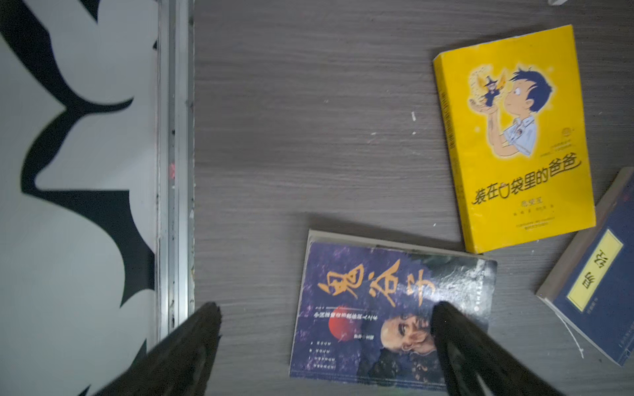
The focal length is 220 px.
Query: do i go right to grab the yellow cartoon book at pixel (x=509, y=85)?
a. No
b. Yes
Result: b
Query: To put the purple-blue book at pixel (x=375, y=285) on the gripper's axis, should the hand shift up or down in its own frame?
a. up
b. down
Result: b
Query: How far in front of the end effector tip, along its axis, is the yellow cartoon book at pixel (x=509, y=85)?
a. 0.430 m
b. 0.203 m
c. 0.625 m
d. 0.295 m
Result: b
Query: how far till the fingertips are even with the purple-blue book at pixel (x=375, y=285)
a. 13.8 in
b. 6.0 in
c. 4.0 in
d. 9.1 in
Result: c
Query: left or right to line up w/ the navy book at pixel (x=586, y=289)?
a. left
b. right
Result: b
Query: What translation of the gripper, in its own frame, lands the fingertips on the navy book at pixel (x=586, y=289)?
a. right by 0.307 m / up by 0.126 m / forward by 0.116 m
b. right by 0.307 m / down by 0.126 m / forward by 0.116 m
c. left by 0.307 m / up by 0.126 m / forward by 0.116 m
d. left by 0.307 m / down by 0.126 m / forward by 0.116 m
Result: b
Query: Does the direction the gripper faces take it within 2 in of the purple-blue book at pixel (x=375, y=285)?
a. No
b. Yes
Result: a
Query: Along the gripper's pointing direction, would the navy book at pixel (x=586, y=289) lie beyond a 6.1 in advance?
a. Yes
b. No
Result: b
